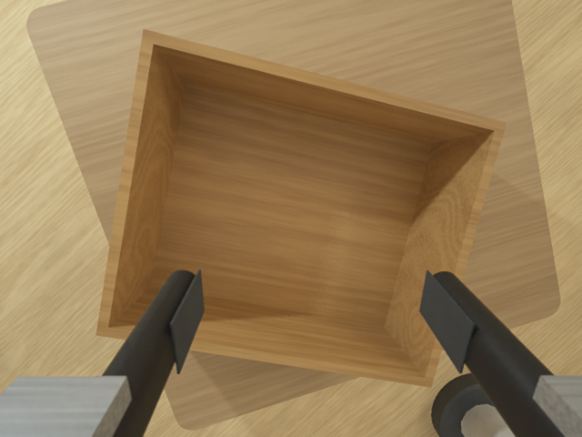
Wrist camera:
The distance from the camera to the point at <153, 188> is 25 cm.
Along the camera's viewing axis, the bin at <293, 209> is 31 cm out.
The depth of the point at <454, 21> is 30 cm.
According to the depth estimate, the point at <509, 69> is 31 cm from the camera.
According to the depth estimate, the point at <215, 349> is 23 cm from the camera.
